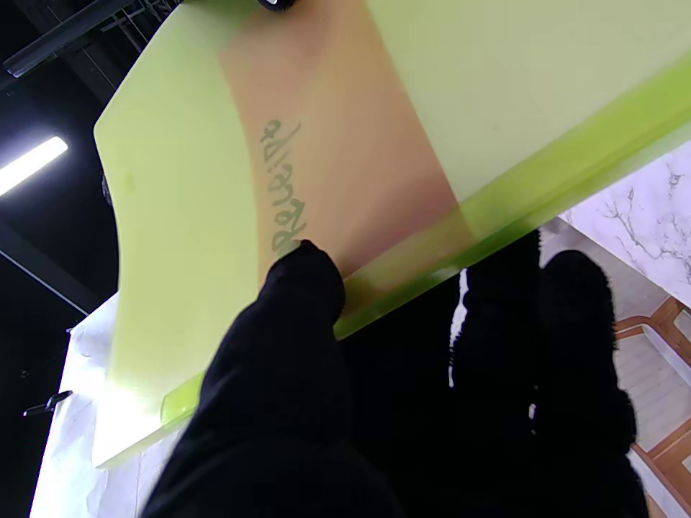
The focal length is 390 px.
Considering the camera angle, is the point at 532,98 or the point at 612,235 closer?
the point at 532,98

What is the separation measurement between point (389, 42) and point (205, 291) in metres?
0.12

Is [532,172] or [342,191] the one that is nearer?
[532,172]

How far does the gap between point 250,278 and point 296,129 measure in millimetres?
63

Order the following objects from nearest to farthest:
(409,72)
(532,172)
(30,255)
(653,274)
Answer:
(532,172) < (409,72) < (653,274) < (30,255)

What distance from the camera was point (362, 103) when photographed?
0.15m

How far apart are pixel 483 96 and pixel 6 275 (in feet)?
12.19

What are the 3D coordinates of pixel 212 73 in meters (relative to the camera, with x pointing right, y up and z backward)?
(-0.063, 0.089, -0.200)

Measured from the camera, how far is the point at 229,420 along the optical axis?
6.4cm

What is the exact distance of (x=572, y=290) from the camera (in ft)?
0.33

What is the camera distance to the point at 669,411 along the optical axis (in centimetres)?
42.8

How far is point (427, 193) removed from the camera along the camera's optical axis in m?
0.12

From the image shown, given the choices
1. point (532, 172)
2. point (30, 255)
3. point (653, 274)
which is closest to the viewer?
point (532, 172)

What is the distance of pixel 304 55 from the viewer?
0.17 meters

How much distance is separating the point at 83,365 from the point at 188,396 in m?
1.00

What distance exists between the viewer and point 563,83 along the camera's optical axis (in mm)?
105

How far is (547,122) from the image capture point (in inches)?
4.14

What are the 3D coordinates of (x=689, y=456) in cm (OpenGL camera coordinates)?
(38.9, -22.3, -39.6)

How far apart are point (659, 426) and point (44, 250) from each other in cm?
392.7

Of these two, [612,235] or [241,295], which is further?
[612,235]

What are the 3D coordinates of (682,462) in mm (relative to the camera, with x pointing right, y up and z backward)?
(381, -230, -396)

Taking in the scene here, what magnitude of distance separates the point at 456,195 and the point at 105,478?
0.84m

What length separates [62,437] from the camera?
2.741 ft
